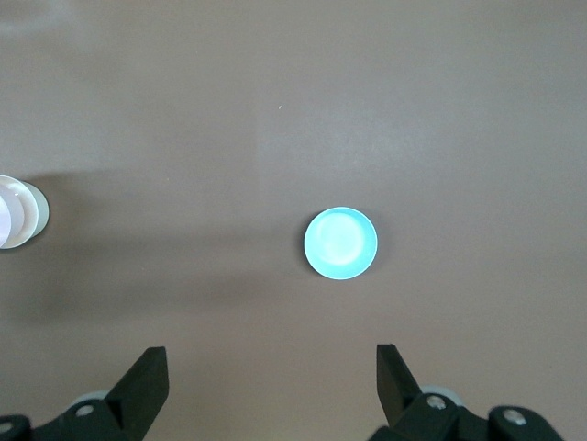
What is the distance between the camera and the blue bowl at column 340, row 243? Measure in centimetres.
About 60.9 centimetres.
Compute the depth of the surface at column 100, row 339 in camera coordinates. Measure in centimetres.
About 63.8 centimetres.
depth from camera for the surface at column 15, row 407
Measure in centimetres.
About 64.9 centimetres.
